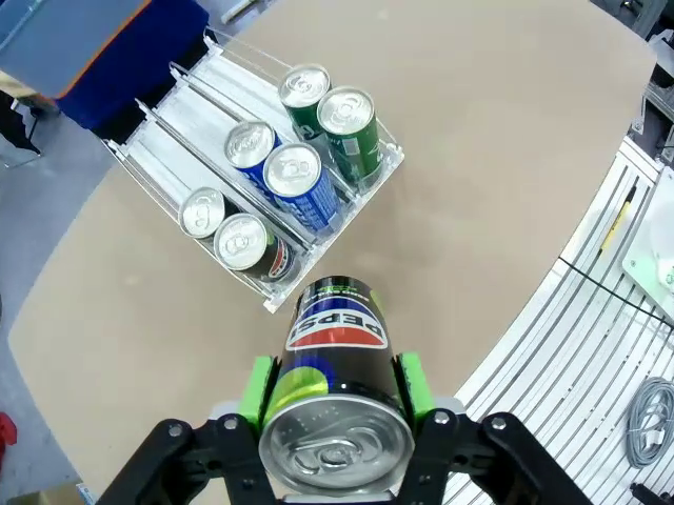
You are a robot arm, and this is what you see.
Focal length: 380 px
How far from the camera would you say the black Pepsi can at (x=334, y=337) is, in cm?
12.8 cm
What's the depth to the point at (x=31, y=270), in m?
1.588 m
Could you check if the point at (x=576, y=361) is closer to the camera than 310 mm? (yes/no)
no
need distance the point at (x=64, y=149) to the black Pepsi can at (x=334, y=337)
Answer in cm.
233.3 cm
